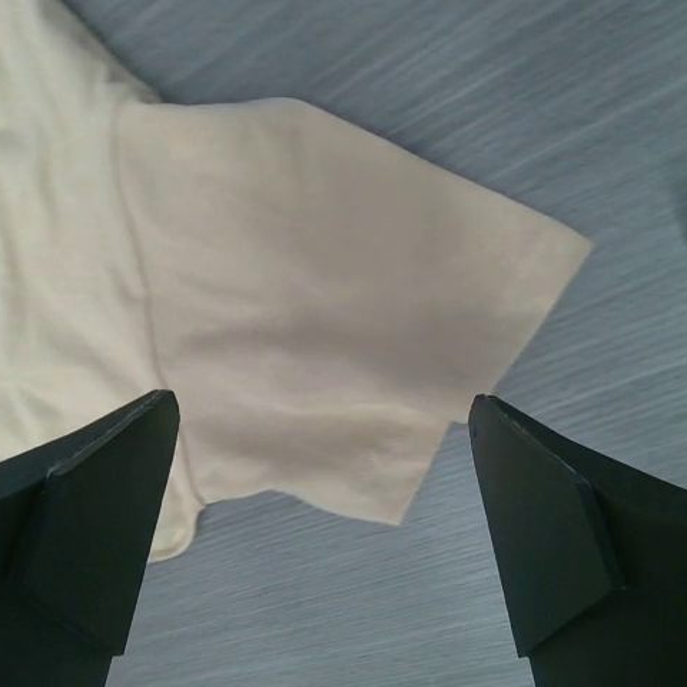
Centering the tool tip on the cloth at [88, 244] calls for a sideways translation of 11 centimetres left.
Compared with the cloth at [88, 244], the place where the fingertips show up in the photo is lower.
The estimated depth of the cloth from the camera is 27 centimetres.
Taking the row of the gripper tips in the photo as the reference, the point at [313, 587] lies below it.
